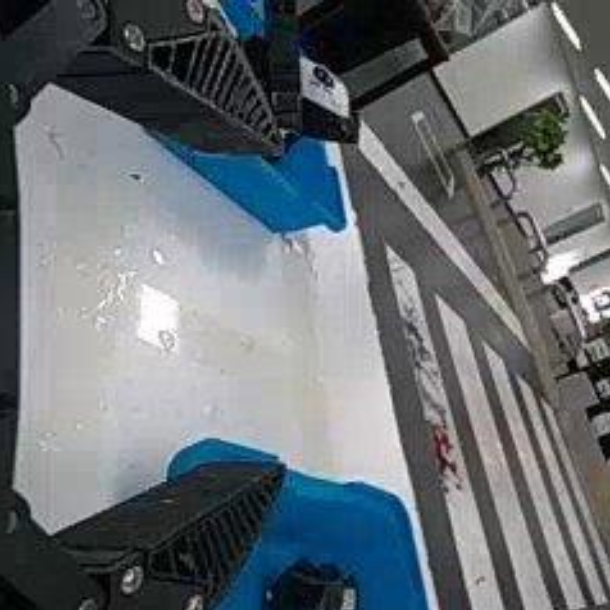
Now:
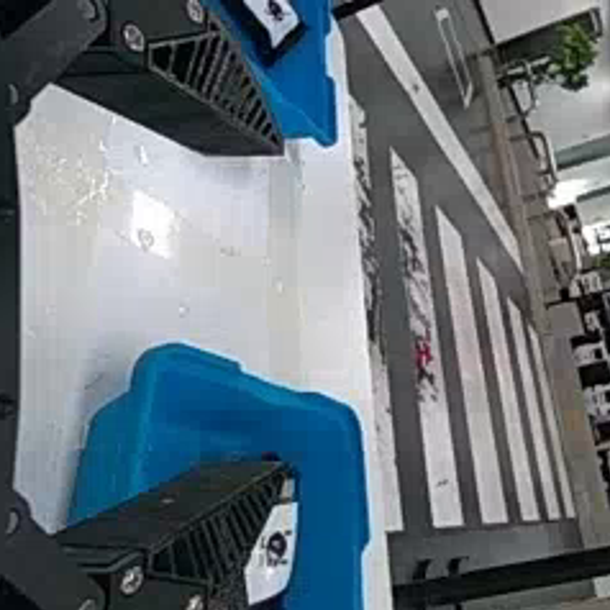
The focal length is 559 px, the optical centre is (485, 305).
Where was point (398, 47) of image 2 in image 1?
[381, 150]
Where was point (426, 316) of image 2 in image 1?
[440, 404]
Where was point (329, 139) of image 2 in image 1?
[338, 223]
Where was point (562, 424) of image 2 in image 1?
[591, 498]
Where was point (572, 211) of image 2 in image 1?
[568, 283]
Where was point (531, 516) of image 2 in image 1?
[578, 604]
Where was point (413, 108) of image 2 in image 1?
[402, 204]
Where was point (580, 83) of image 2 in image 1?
[556, 161]
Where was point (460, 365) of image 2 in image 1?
[480, 450]
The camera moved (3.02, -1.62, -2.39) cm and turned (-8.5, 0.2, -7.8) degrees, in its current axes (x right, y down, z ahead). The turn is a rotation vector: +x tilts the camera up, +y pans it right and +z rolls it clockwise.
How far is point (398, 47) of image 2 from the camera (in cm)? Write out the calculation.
In image 1: (381, 150)
Lens distortion: small
With the camera's turn undone = (381, 150) rotated by (8.5, -0.2, 7.8) degrees = (402, 42)
Parallax in y = 42 − 47 = -5 px, too small to triangulate
Estimated depth ≈ 430.4 cm
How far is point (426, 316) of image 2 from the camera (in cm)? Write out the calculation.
In image 1: (440, 404)
Lens distortion: small
With the camera's turn undone = (440, 404) rotated by (8.5, -0.2, 7.8) degrees = (431, 313)
Parallax in x = 431 − 426 = 5 px, too small to triangulate
Estimated depth ≈ 328.5 cm
